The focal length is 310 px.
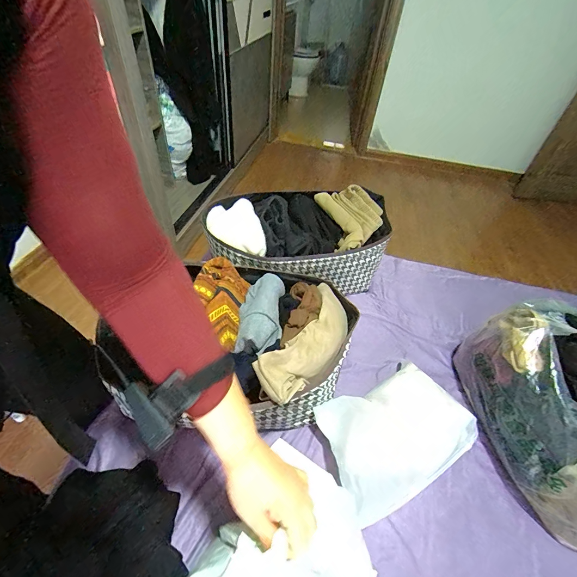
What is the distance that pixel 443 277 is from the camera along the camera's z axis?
3.392 feet

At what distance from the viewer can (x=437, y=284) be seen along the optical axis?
3.297 feet

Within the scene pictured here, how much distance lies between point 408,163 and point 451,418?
2.298 m

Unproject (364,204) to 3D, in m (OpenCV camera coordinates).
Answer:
(0.206, -0.225, 0.846)

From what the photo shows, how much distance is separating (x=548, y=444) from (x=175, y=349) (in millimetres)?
636

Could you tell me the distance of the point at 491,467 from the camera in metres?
0.632

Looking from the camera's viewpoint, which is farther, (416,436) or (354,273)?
(354,273)

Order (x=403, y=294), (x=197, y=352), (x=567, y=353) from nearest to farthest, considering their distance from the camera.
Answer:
(x=197, y=352)
(x=567, y=353)
(x=403, y=294)

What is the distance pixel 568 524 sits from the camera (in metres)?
0.535

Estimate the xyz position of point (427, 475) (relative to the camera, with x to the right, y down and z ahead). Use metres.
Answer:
(0.247, 0.332, 0.559)

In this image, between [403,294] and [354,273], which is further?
[403,294]

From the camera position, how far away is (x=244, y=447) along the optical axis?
1.082 feet

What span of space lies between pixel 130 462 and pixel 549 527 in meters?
0.764

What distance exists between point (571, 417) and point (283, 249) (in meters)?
0.619

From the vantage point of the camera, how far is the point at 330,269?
0.800 m

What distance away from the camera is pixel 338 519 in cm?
42.8

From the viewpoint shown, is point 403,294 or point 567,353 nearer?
point 567,353

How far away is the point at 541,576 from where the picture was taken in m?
0.524

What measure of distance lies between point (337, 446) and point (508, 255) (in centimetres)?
207.7

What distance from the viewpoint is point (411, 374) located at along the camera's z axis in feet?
2.256

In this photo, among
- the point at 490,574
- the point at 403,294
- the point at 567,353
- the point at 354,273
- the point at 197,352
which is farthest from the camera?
the point at 403,294

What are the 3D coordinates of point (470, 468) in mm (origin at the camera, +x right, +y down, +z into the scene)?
(362, 358, 625)

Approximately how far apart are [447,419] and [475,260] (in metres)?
1.838
